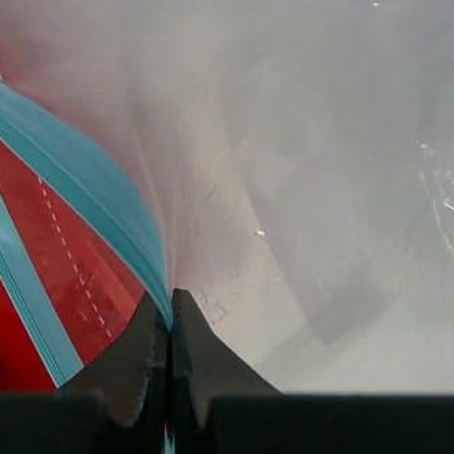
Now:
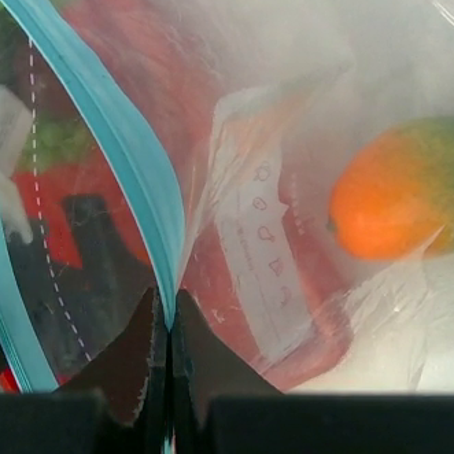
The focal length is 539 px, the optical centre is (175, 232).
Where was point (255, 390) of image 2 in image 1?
on the gripper
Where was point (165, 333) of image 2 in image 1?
on the gripper
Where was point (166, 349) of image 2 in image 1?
on the gripper
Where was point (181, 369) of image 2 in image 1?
on the gripper
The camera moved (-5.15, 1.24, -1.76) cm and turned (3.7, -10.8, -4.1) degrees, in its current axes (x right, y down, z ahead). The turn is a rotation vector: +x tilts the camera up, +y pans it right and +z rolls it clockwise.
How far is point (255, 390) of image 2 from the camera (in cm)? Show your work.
In image 1: it moves with the camera, so can't triangulate
Estimated depth: about 8.0 cm
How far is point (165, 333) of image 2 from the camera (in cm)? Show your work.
In image 1: it moves with the camera, so can't triangulate
Estimated depth: about 11.0 cm
